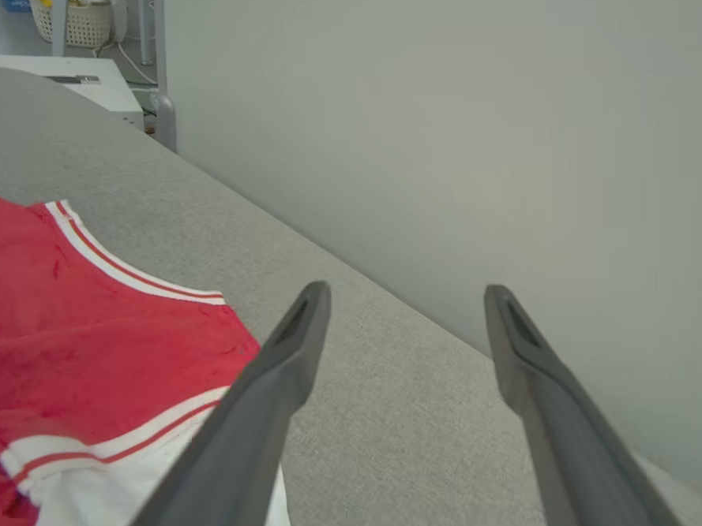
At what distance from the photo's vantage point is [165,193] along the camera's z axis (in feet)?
1.264

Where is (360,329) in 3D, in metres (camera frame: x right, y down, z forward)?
(0.009, 0.056, 0.331)

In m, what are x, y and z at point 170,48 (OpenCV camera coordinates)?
(-0.296, -0.353, 0.658)

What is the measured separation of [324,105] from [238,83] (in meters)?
0.164

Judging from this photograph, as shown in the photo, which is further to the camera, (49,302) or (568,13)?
(568,13)

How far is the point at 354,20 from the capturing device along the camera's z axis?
1.462 feet

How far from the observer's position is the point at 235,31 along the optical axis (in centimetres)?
55.8

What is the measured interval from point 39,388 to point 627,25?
0.497 meters

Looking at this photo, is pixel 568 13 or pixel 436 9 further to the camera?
pixel 436 9

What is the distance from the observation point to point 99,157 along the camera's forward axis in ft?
1.305

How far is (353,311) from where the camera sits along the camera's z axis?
0.345 metres

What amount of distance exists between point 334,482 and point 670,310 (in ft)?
1.281

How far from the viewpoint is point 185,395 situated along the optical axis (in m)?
0.250

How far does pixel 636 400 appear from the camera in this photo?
1.488 ft

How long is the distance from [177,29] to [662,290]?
2.510 ft

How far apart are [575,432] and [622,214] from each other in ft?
1.305

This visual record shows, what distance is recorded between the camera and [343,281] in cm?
37.2

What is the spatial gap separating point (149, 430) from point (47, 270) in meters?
0.138

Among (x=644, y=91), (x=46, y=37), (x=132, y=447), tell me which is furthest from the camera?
(x=46, y=37)

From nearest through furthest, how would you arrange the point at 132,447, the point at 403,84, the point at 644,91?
the point at 132,447 < the point at 644,91 < the point at 403,84

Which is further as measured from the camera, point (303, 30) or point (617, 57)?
point (303, 30)

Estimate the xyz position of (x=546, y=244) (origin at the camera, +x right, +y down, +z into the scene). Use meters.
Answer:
(0.227, -0.021, 0.431)

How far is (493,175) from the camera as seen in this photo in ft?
1.412
